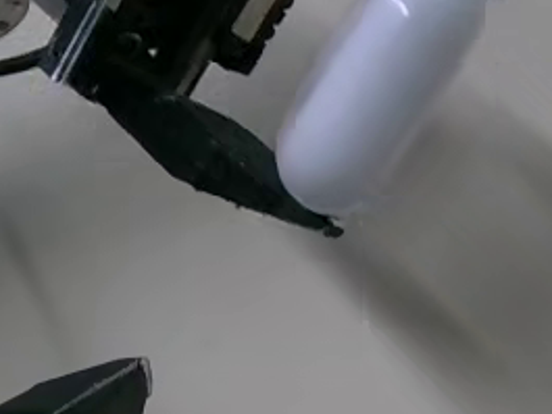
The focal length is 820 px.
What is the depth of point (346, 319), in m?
0.277
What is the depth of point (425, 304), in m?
0.271
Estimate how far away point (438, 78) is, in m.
0.148
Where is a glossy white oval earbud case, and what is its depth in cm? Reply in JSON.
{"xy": [407, 40], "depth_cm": 14.4}
